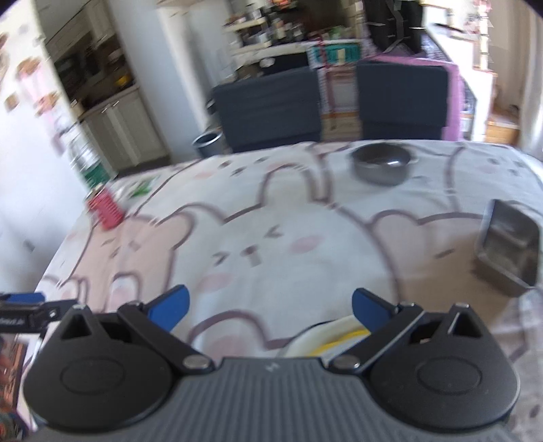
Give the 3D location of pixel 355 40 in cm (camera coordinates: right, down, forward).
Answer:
(59.9, -135.8, 136.1)

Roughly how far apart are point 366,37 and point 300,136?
1215mm

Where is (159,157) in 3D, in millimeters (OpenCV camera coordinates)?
(-1152, -749, 2340)

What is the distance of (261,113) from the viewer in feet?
2.749

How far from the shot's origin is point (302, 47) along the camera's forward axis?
1.483 m

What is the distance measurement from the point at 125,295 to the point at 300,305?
0.280 meters

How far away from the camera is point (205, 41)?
6.027 feet

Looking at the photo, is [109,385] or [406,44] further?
[406,44]

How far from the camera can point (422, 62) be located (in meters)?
1.203

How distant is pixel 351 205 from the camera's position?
38.1 centimetres

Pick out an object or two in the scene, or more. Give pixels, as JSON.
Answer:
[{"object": "square steel dish", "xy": [509, 247]}]

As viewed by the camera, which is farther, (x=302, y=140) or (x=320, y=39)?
(x=320, y=39)

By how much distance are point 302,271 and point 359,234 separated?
0.098 metres

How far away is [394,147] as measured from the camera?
1.309ft

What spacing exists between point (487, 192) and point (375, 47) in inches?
63.17

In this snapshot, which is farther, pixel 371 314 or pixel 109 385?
pixel 371 314

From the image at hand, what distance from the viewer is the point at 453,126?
1404 mm

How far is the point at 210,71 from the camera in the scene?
206.4 cm
